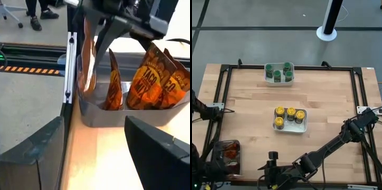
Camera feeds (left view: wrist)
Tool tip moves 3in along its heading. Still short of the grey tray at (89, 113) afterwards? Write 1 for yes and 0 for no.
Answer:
1
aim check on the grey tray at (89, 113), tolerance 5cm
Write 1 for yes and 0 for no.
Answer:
0
